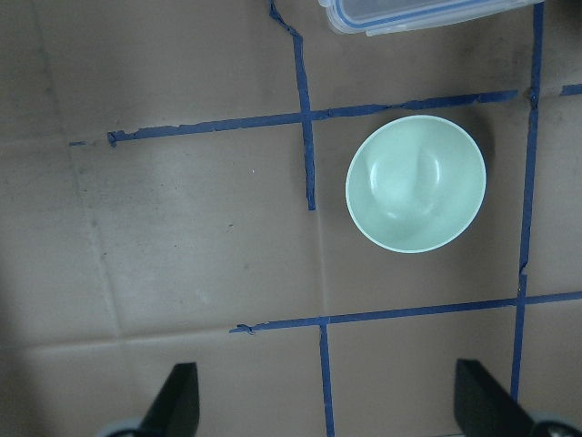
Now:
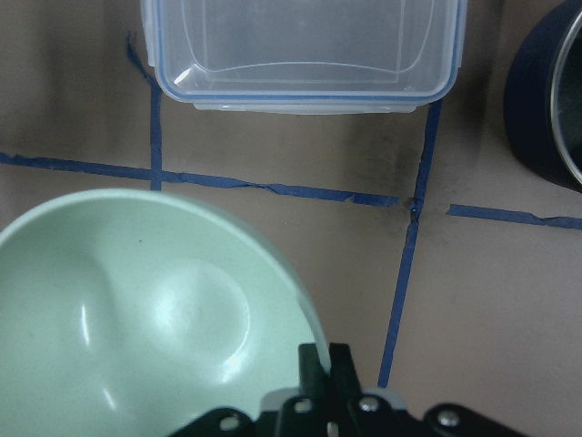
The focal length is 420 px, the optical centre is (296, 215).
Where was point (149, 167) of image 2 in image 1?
[299, 110]
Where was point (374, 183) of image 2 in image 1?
[495, 81]
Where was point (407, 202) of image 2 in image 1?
[526, 92]
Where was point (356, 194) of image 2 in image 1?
[482, 94]
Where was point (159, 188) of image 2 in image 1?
[310, 128]
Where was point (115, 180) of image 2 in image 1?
[270, 129]
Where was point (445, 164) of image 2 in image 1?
[553, 51]
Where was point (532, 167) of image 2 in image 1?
out of view
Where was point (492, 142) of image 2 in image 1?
out of view
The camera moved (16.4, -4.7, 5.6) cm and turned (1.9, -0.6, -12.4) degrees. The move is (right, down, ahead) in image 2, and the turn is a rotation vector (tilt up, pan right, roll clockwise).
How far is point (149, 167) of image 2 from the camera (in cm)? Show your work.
In image 1: (299, 110)
Lens distortion: small
Corrected for the turn = (299, 110) rotated by (-1.9, 0.6, 12.4) degrees = (324, 128)
Parallax in x = 324 − 149 = 175 px
Pixels from centre = 324 − 296 = 28 px
Depth = (focal length × move right − pixels from centre × move ahead) ÷ parallax = (420 × 16.4 − 28 × 5.6) ÷ 175 = (6888 − 156.8) ÷ 175 = 6731.2 ÷ 175 = 38.5 cm
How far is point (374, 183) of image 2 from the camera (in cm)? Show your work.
In image 1: (495, 81)
Lens distortion: small
Corrected for the turn = (495, 81) rotated by (-1.9, 0.6, 12.4) degrees = (521, 141)
Parallax in x = 521 − 374 = 147 px
Pixels from centre = 521 − 296 = 225 px
Depth = (focal length × move right − pixels from centre × move ahead) ÷ parallax = (420 × 16.4 − 225 × 5.6) ÷ 147 = (6888 − 1260) ÷ 147 = 5628 ÷ 147 = 38.3 cm
